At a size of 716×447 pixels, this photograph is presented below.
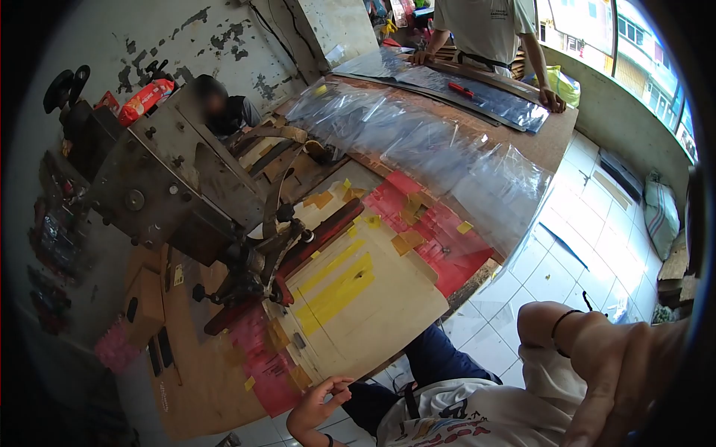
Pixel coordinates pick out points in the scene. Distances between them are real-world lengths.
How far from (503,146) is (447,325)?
0.960m

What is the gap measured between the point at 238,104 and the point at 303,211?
890 millimetres

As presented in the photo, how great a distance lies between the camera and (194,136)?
0.371m

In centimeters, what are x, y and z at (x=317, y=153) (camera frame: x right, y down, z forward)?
(-10.7, -19.8, 66.2)

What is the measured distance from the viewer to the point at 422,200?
0.488 metres

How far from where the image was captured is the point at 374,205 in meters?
0.535

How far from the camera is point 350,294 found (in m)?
0.438

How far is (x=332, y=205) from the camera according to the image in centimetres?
57.5

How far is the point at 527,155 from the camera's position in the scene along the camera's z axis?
1.456ft

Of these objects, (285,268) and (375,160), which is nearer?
(285,268)

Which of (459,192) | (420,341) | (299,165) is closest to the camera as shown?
(459,192)

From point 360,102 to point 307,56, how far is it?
0.972 metres

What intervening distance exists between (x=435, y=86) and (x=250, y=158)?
793mm

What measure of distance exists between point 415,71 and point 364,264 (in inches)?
33.09

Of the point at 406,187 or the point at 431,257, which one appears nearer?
the point at 431,257

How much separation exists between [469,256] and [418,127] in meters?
0.389

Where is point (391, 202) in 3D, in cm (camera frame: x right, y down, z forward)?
(8.7, -4.0, 52.5)

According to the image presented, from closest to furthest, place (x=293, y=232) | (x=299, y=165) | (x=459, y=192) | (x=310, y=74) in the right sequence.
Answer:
(x=293, y=232), (x=459, y=192), (x=299, y=165), (x=310, y=74)

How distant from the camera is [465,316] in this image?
1043 millimetres

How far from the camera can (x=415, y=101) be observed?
26.80 inches

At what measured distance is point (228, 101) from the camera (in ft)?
3.149

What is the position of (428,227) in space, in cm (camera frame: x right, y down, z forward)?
(15.3, 1.7, 45.3)
